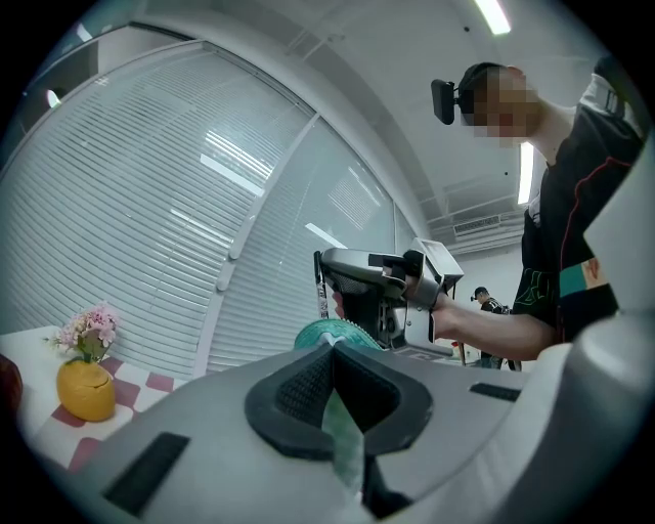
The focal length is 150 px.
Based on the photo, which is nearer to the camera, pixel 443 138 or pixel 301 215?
pixel 301 215

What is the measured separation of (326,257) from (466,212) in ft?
11.362

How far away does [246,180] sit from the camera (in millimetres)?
486

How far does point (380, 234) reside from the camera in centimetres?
112.3

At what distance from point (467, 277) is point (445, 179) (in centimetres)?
184.6

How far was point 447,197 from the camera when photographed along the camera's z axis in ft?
7.179

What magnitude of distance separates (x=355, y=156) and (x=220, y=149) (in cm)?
105.7

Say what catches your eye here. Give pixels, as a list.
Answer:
- teal fabric (343, 442)

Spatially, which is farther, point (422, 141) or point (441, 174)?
point (441, 174)

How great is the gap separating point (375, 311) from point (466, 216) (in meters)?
3.506

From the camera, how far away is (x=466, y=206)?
2.201 meters

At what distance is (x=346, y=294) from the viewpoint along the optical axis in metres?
0.210

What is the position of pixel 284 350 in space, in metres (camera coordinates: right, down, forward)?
(-0.160, 0.303, 0.487)

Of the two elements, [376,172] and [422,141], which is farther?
[422,141]

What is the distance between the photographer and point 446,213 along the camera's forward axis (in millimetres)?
2458

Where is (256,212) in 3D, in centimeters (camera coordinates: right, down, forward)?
(-24.8, -17.4, 47.8)

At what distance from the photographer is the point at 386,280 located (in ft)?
0.562

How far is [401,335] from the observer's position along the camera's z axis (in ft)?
0.466
